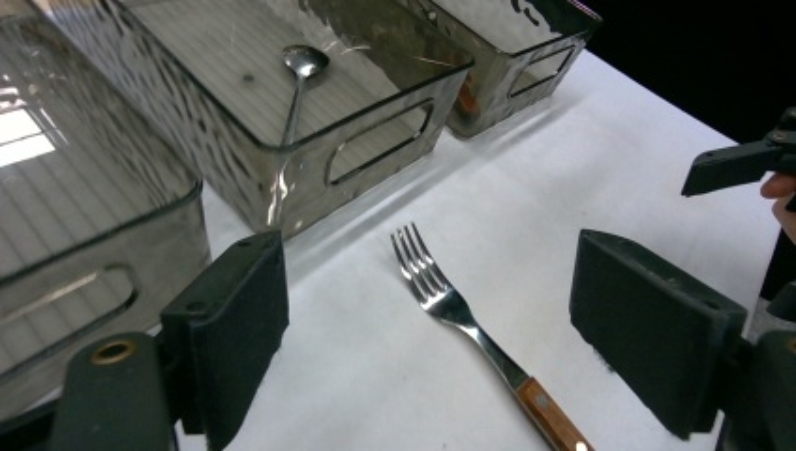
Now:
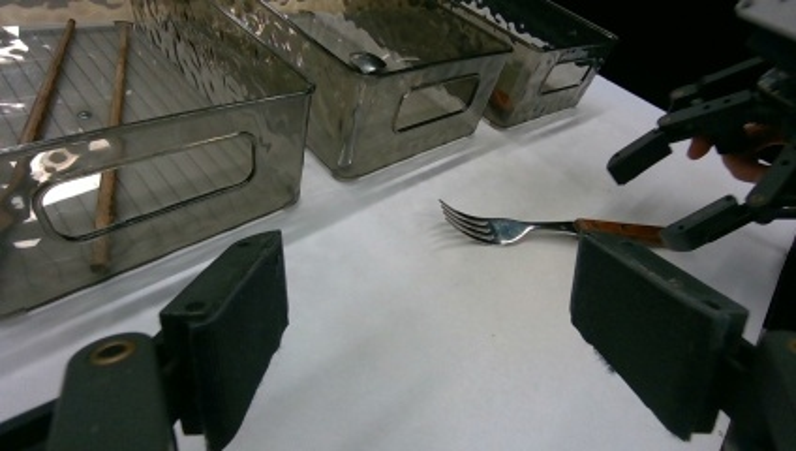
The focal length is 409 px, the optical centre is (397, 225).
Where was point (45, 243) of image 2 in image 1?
out of view
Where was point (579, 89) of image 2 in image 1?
[555, 78]
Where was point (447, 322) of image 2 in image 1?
[392, 435]
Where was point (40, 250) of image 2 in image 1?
out of view
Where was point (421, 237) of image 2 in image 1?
[365, 315]
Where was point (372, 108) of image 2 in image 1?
[293, 176]
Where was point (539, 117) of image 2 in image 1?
[510, 116]
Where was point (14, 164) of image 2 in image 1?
out of view
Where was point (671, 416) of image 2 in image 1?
on the gripper
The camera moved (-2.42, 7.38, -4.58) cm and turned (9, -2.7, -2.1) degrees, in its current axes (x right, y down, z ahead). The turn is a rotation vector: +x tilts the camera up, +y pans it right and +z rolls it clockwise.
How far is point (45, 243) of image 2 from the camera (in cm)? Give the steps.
Same point in image 1: out of view, so can't triangulate
Depth ≈ 15.2 cm
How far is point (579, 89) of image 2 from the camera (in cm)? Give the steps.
Same point in image 1: (555, 78)
Lens distortion: small
Corrected for the turn = (555, 78) rotated by (-9, 2.7, 2.1) degrees = (575, 151)
Disparity in y = 151 - 89 = 62 px
Pixels from centre = 151 - 225 = -74 px
Depth = (focal length × move down - pixels from centre × move ahead) / disparity = (409 × 7.38 - (-74) × (-4.58)) / 62 = (3018.42 - 338.92) / 62 = 2679.5 / 62 = 43.2 cm
